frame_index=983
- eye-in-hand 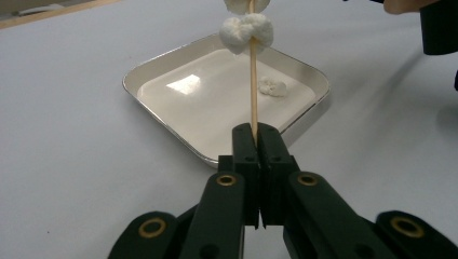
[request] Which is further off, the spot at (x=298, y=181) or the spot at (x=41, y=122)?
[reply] The spot at (x=41, y=122).
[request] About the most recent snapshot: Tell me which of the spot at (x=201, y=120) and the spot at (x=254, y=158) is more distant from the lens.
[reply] The spot at (x=201, y=120).
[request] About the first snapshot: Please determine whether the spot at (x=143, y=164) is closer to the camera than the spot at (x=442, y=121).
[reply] Yes.
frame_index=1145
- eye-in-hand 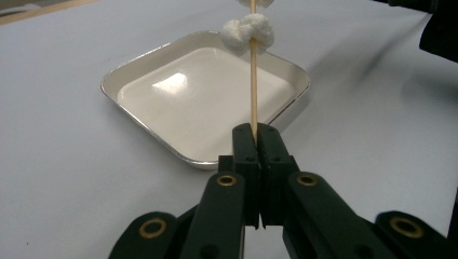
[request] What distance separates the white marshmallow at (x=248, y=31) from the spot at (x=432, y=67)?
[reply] About 10.2 in.
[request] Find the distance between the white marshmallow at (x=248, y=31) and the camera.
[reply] About 5.6 in.
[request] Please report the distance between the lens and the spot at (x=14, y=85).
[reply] About 9.0 in.
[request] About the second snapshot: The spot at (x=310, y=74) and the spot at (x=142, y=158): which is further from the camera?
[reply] The spot at (x=310, y=74).
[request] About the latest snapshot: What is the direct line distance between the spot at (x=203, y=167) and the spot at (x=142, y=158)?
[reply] About 2.0 in.
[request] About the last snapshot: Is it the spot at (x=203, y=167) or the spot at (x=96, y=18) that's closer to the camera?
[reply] The spot at (x=203, y=167).
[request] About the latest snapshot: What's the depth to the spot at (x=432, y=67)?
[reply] About 10.7 in.
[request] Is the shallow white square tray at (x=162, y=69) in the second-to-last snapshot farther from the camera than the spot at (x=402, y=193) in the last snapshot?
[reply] Yes.
